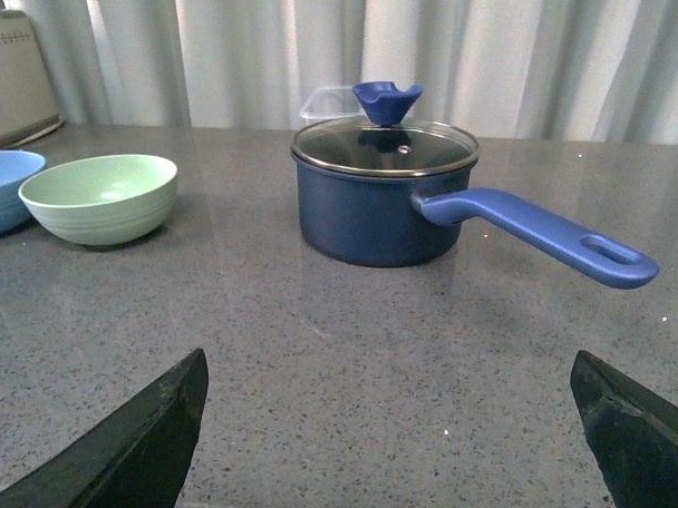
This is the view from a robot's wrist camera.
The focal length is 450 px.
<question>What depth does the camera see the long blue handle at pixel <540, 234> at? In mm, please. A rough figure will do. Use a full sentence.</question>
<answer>The estimated depth of the long blue handle at pixel <540, 234> from the camera is 244 mm.</answer>
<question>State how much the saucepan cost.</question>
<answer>Can't tell from the photo.</answer>
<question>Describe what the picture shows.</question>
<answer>A dark blue saucepan with a glass lid sits on a speckled grey surface, with a pale green bowl and a partly visible blue bowl to the left, a clear plastic container behind the pan, and a pale curtain in the background.</answer>
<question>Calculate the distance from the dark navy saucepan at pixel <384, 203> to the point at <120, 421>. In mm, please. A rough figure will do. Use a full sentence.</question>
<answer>The distance of the dark navy saucepan at pixel <384, 203> from the point at <120, 421> is about 299 mm.</answer>
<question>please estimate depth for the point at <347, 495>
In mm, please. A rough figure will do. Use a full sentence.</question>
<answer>The point at <347, 495> appears at a camera distance of 212 mm.</answer>
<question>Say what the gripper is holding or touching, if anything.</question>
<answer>Nothing; its jaws are empty.</answer>
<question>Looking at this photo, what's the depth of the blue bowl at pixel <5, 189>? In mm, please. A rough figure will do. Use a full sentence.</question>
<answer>The picture puts the blue bowl at pixel <5, 189> at a depth of 411 mm.</answer>
